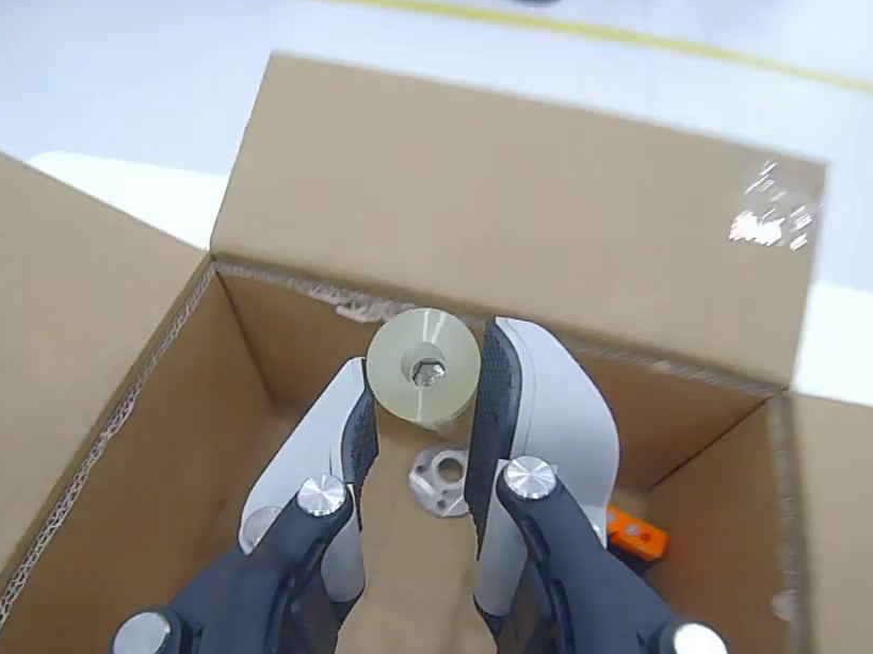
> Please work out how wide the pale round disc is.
2.7 cm.
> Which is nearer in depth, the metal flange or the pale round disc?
The pale round disc.
